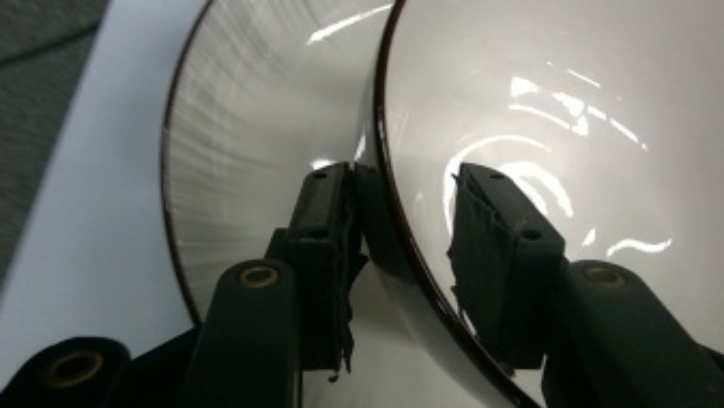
How far off is the point at [540, 293] from whoever took this picture? Round it.
Answer: 7 cm
Tell me the distance from the viewpoint to the point at [379, 327]. Round it.
Answer: 13 cm
distance from the point at [280, 11] to the point at [22, 129]? Round it.
Answer: 77 cm
